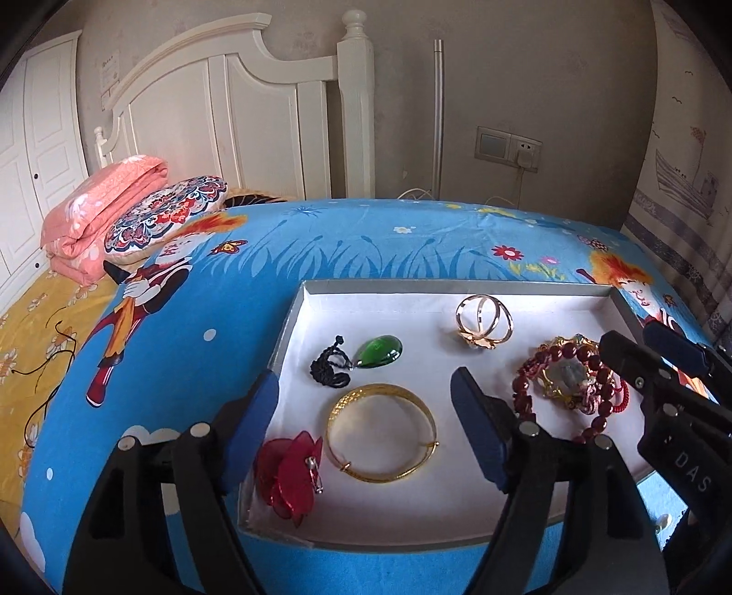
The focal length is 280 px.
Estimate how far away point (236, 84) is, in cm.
58.7
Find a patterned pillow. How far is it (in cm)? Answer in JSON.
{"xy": [158, 215], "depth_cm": 48.5}
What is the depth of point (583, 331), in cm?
19.4
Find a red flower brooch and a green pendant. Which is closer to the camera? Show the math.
Red flower brooch: at (286, 465), depth ≈ 10.1 cm
Green pendant: at (382, 350), depth ≈ 18.8 cm
Depths: 10.1 < 18.8
Closer: red flower brooch
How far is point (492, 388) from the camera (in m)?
0.17
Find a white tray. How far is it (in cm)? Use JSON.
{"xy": [446, 505], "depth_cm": 11.5}
